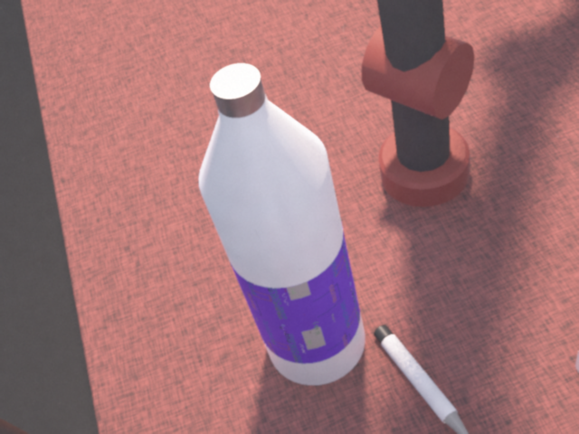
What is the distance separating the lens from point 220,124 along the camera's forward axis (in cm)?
47.2

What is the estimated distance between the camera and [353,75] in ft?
2.956

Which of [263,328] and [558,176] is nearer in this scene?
[263,328]

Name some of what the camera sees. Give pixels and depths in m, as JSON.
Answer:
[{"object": "bottle", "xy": [281, 231], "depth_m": 0.496}]

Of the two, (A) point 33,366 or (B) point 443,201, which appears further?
(A) point 33,366

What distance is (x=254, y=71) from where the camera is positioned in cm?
45.4

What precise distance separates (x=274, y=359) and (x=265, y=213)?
0.704ft

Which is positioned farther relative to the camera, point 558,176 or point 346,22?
point 346,22

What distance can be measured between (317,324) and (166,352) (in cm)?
18.9

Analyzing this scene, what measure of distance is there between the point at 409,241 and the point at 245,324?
17.5 cm

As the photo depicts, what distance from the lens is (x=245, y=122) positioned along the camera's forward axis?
458mm

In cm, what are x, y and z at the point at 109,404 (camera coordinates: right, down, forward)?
(-16.2, 16.8, 68.9)

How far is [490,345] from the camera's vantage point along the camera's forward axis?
65.7cm

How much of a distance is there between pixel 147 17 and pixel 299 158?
645 mm

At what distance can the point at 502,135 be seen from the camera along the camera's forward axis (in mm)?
802

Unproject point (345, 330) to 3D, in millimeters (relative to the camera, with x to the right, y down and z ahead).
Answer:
(45, 92, 620)

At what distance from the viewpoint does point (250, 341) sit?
0.703m

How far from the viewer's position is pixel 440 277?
70.9 cm
